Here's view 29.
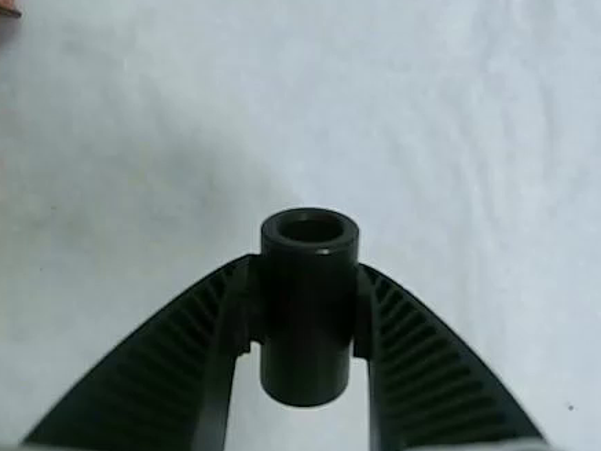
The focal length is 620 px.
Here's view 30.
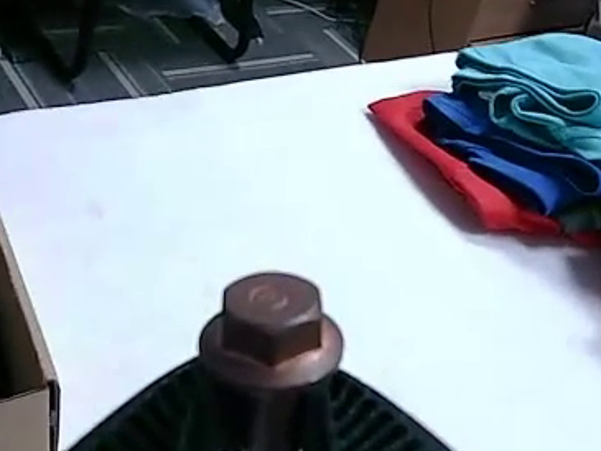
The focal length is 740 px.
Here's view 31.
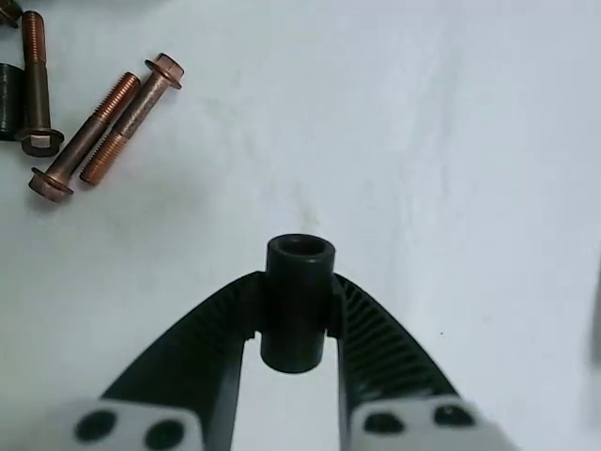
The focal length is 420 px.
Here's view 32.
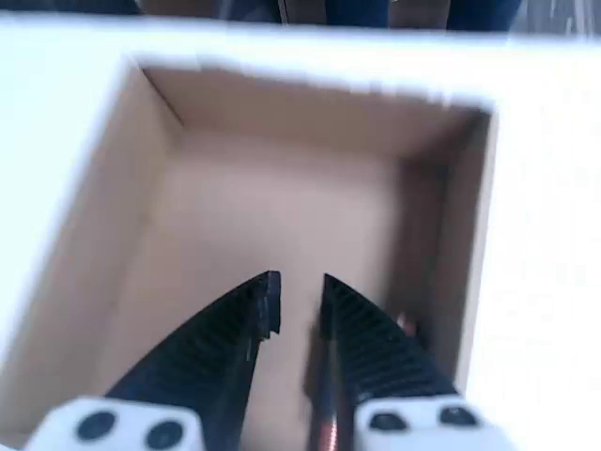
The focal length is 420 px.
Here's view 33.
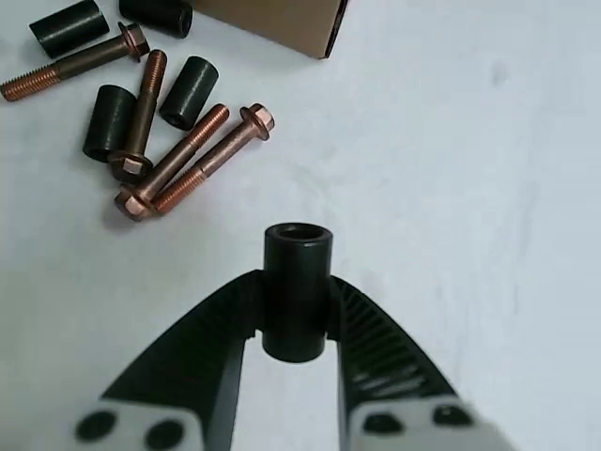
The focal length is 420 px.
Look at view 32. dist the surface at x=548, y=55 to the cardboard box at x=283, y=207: 15 centimeters
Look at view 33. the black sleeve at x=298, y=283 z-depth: 12 centimeters
